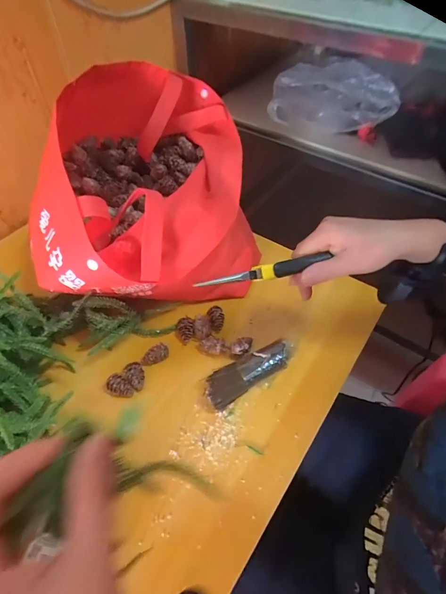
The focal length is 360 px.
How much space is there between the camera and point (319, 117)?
73.5 cm

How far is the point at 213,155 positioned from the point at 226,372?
293 millimetres

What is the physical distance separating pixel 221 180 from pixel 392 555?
0.411 meters

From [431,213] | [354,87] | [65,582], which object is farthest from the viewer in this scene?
[354,87]

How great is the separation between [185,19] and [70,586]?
821mm

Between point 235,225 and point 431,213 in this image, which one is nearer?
point 235,225

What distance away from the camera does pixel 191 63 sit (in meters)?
0.883

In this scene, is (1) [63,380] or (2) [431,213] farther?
(2) [431,213]

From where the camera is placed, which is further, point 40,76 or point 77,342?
point 40,76

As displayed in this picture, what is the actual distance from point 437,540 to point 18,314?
1.473ft

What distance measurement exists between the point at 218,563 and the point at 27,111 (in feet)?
2.161

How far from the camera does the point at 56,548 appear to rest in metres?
0.147

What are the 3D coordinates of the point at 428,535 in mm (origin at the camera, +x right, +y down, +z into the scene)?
(122, 142, 211)

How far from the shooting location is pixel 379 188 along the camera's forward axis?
663 mm

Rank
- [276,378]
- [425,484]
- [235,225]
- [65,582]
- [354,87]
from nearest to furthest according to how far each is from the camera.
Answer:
[65,582] < [425,484] < [276,378] < [235,225] < [354,87]

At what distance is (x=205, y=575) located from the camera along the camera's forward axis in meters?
0.321

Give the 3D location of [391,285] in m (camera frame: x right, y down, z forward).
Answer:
(0.187, -0.013, 0.396)

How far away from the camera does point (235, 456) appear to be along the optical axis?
39.4cm

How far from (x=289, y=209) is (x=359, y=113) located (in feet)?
1.111

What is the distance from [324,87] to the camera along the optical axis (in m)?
0.691

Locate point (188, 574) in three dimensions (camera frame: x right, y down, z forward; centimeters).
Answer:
(-3.1, 25.1, 32.1)

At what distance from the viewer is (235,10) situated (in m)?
0.567

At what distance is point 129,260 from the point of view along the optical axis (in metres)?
0.404
